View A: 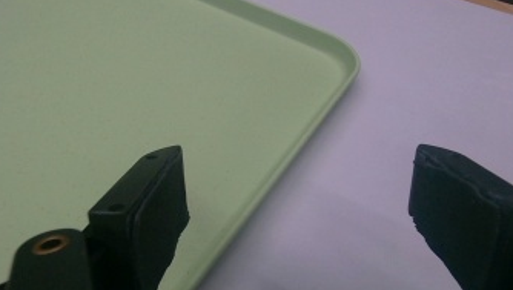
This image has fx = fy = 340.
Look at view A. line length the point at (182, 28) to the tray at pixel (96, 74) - 7.6 centimetres
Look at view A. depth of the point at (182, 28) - 25.2 centimetres
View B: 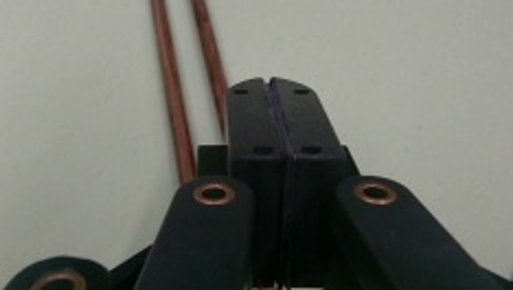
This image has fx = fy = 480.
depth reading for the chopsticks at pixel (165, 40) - 16.7 centimetres
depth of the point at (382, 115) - 16.2 centimetres
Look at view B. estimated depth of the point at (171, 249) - 6.5 centimetres
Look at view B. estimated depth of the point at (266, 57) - 17.1 centimetres
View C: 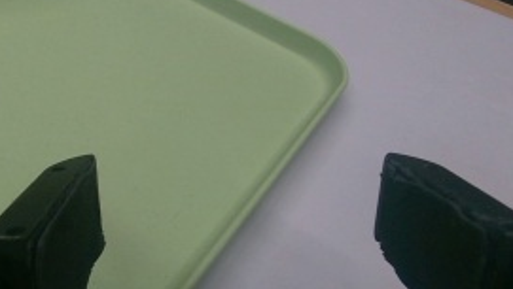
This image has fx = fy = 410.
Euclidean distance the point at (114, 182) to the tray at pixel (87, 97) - 5.3 centimetres
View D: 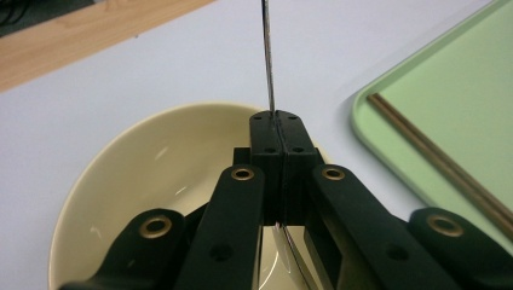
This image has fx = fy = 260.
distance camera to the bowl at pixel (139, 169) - 14.2 centimetres
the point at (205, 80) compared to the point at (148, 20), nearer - the point at (205, 80)
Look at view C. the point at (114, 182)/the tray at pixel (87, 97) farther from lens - the tray at pixel (87, 97)
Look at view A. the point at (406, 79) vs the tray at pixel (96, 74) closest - the tray at pixel (96, 74)
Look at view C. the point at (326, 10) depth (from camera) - 31.7 centimetres
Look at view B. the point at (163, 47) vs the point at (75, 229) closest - the point at (75, 229)
